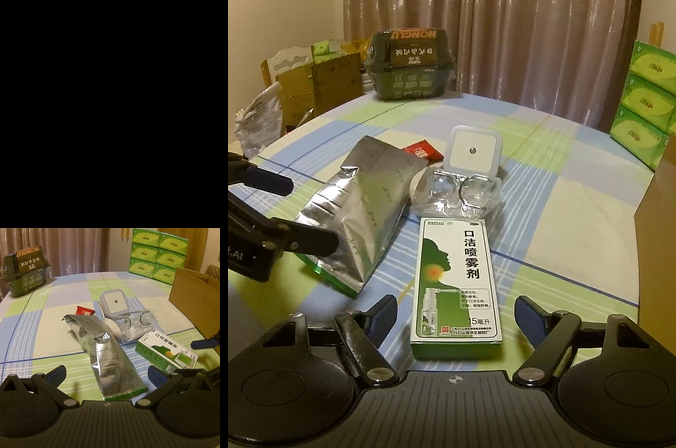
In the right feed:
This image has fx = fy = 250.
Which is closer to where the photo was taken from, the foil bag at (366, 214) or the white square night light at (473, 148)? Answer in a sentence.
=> Looking at the foil bag at (366, 214) and the white square night light at (473, 148), the camera sits closer to the foil bag.
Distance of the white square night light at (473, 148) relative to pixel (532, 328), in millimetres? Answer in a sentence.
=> From pixel (532, 328) to the white square night light at (473, 148) it is 231 millimetres.
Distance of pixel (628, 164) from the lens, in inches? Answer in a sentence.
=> From the viewpoint of this photo, pixel (628, 164) is 15.7 inches away.
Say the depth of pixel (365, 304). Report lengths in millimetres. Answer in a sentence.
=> The estimated depth of pixel (365, 304) from the camera is 189 millimetres.
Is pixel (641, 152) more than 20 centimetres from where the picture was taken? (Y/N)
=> Y
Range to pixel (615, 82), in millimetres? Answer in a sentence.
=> From where the picture was taken, pixel (615, 82) is about 973 millimetres away.
